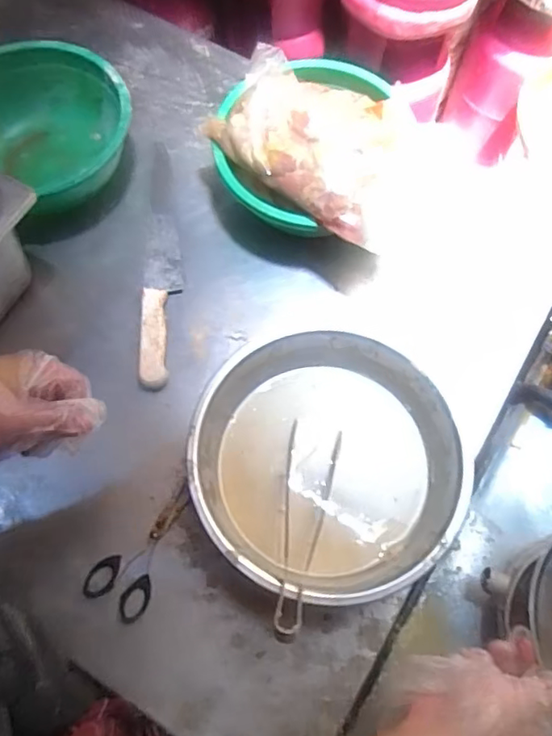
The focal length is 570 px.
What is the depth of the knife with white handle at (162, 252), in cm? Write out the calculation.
Opposite edges: (166, 147), (150, 391)
True size ≈ 31.9 cm
Apparent size = sqrt((166 - 150)^2 + (391 - 147)^2) = 245 px
Distance = focal length * true size / apparent size = 570 * 31.9 / 245 = 74.2 cm
